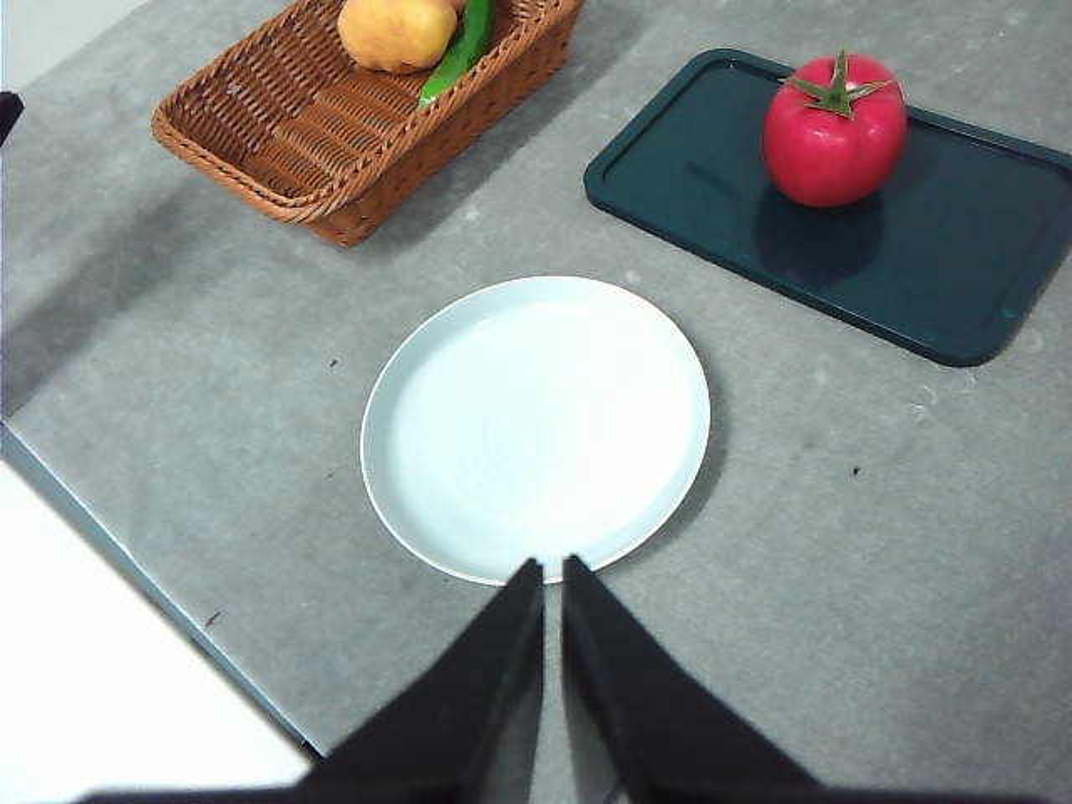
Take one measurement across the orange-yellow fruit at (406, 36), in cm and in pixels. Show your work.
Actual span ≈ 7.7 cm
Edge pixels: (340, 36), (449, 36)
Apparent span = 449 − 340 = 109 px
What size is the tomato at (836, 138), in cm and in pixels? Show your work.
Actual span ≈ 8.1 cm
Edge pixels: (812, 60), (856, 199)
Apparent span = √((856 − 812)² + (199 − 60)²) = 146 px
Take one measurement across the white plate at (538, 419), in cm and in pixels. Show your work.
Actual span ≈ 18.5 cm
Edge pixels: (365, 484), (702, 376)
Apparent span = √((702 − 365)² + (484 − 376)²) = 354 px
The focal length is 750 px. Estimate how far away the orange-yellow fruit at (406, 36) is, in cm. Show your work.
Depth = focal length × actual span ÷ apparent span = 750 × 7.7 ÷ 109 = 53.0 cm
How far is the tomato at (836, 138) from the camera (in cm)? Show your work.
Depth = focal length × actual span ÷ apparent span = 750 × 8.1 ÷ 146 = 41.6 cm
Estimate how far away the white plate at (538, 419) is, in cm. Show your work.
Depth = focal length × actual span ÷ apparent span = 750 × 18.5 ÷ 354 = 39.2 cm
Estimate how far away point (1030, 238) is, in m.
0.41
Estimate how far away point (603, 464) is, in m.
0.39
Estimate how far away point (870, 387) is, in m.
0.39
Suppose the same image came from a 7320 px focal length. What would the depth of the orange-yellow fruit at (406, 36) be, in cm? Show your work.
Depth = focal length × actual span ÷ apparent span = 7320 × 7.7 ÷ 109 = 517.1 cm
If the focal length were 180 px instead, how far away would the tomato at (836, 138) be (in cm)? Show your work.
Depth = focal length × actual span ÷ apparent span = 180 × 8.1 ÷ 146 = 10.0 cm
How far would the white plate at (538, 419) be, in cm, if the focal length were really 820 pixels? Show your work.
Depth = focal length × actual span ÷ apparent span = 820 × 18.5 ÷ 354 = 42.9 cm
